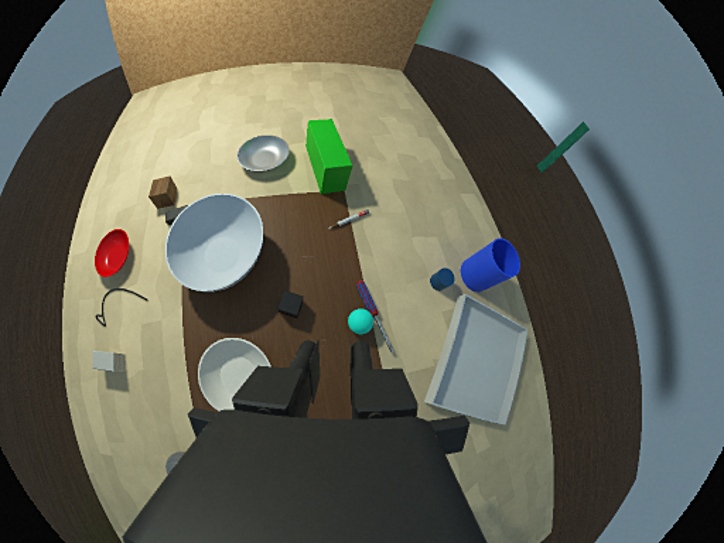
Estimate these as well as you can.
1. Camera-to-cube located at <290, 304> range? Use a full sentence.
The distance between the lens and the cube located at <290, 304> is 15.1 inches.
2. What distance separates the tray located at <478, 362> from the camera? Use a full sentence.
The camera depth at the tray located at <478, 362> is 18.0 inches.
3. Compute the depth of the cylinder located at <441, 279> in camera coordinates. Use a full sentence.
From where the picture was taken, the cylinder located at <441, 279> is about 18.3 inches away.
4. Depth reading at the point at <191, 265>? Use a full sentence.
Judging by eye, the point at <191, 265> is 14.9 inches from the camera.
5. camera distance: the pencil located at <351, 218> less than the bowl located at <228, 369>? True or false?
false
